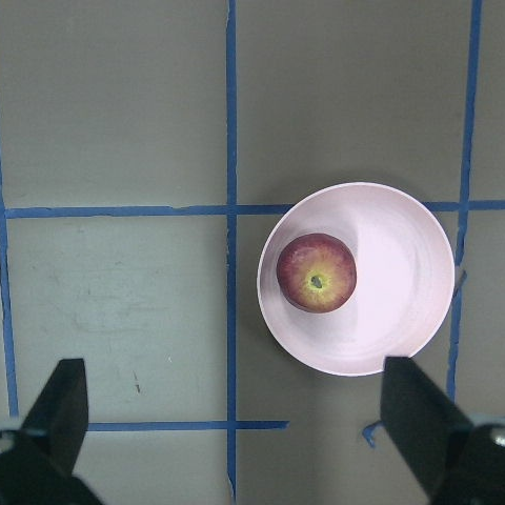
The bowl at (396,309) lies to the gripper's right.
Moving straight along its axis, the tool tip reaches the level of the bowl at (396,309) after 34.8 centimeters.
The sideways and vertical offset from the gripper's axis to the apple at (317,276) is 8.9 centimeters to the right and 4.2 centimeters down.
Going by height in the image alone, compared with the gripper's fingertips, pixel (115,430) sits lower.
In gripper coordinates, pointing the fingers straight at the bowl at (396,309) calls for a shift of 18.8 centimeters to the right and 9.6 centimeters down.
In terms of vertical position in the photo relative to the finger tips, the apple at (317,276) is further up.
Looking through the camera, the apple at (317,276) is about 44.1 centimeters away.
